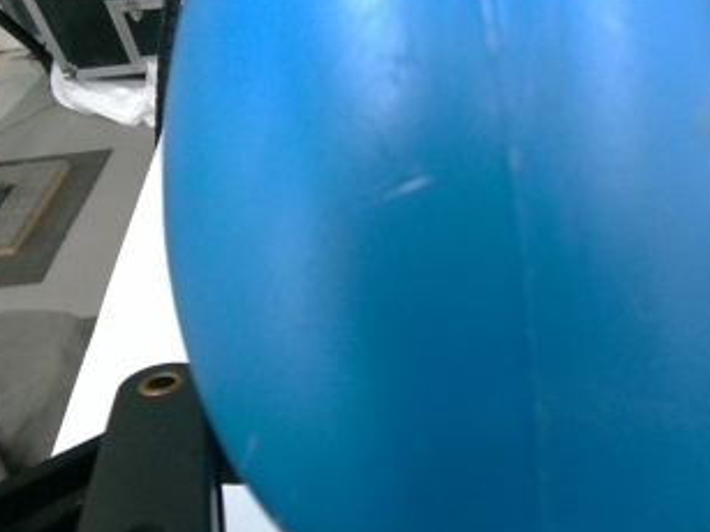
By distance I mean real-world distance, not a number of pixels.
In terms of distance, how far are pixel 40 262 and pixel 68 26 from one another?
954mm

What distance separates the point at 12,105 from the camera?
2031mm

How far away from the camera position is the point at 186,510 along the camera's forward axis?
54 millimetres

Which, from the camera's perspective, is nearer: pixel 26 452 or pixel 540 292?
pixel 540 292

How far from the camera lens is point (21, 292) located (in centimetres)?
126.4

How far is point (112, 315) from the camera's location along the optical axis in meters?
0.250

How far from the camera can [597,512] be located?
1.86 inches

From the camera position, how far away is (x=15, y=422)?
0.323 metres

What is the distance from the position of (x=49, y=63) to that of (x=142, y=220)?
7.019 feet

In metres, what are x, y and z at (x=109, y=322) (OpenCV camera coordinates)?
(-0.117, 0.027, 0.247)

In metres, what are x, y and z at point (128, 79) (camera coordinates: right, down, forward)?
(-0.829, -0.685, 1.883)

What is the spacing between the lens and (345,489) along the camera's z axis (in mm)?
49

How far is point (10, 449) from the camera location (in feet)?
1.056

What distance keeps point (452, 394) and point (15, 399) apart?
1.200 feet

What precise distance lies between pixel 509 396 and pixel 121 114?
203.9 centimetres

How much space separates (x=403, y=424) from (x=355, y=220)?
0.063ft

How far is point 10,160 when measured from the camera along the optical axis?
171.8 centimetres

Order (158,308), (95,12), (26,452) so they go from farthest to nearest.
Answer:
(95,12), (26,452), (158,308)

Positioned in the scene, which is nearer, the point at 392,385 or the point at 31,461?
the point at 392,385

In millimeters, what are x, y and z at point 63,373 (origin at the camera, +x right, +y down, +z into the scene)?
(-192, 71, 342)

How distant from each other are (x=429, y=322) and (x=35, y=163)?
75.57 inches

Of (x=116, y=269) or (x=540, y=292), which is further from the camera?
(x=116, y=269)

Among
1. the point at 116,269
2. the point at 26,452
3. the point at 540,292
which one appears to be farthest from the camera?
the point at 26,452
